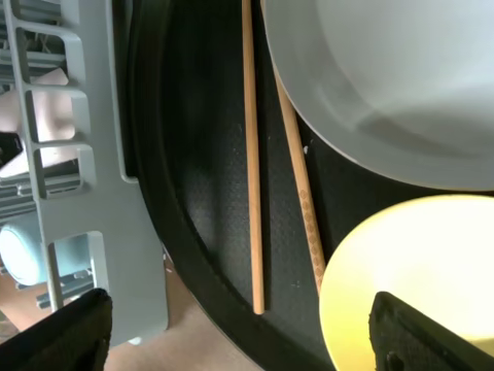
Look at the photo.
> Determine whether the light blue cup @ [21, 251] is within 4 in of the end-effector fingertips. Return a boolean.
false
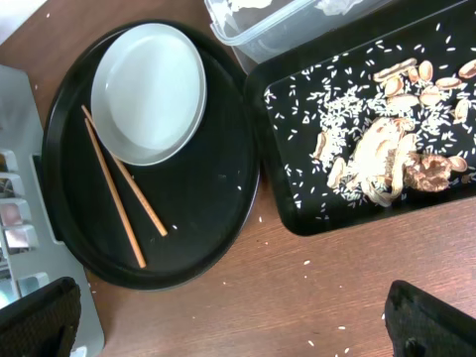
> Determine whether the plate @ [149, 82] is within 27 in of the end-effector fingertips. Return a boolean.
true
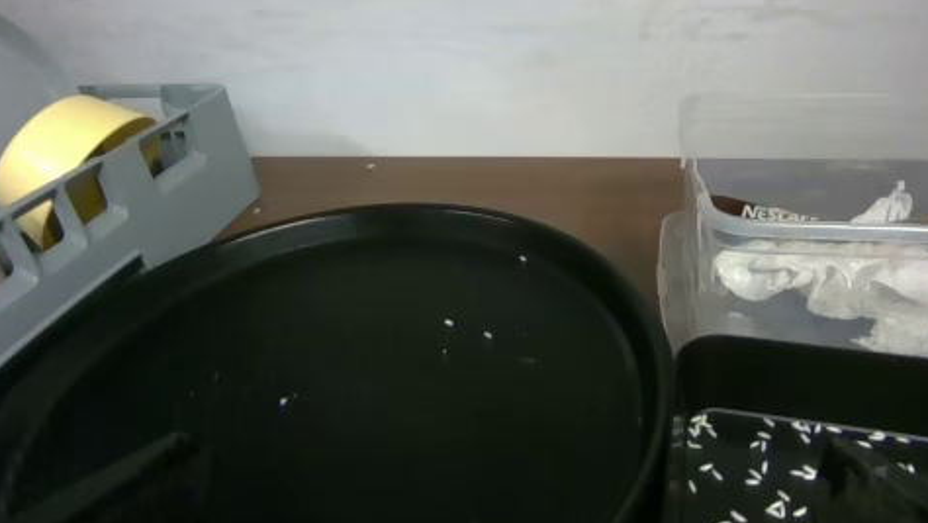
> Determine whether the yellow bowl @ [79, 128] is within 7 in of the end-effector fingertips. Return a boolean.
false
